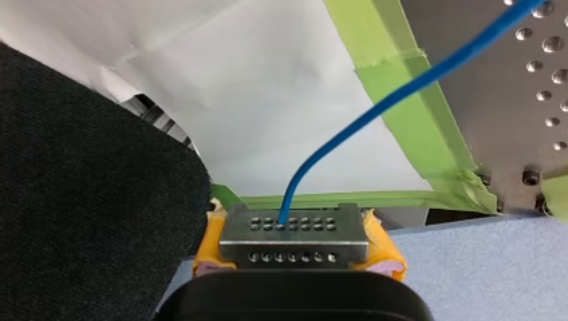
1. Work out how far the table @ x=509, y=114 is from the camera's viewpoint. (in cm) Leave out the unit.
23.3
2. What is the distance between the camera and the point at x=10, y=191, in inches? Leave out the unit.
14.9
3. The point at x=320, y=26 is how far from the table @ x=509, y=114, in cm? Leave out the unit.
12.0
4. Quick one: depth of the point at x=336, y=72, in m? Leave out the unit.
0.258
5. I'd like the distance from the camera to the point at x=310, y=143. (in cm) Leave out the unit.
33.4
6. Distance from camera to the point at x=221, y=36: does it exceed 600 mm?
No
